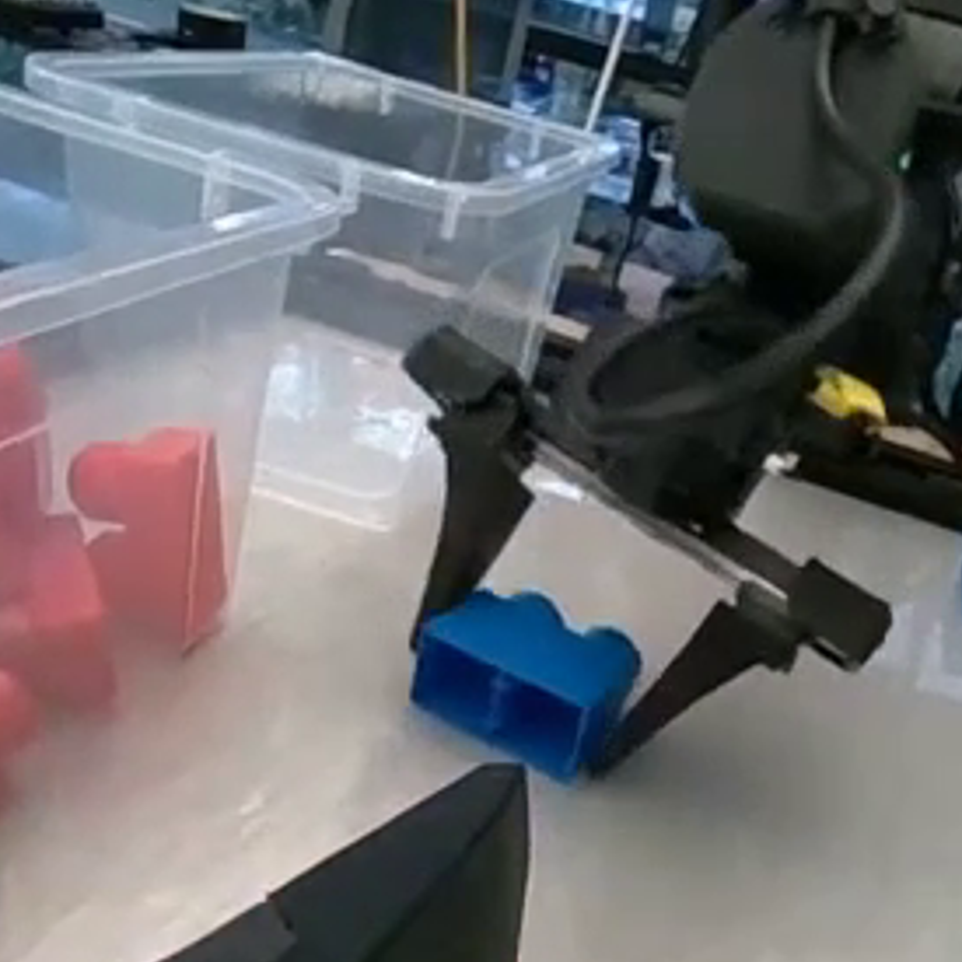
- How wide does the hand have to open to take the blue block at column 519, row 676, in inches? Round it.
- 3 in
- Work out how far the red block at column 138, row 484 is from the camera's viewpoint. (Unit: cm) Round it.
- 31 cm
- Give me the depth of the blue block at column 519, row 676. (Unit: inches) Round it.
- 14 in
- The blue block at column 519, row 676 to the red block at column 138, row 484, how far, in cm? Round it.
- 12 cm
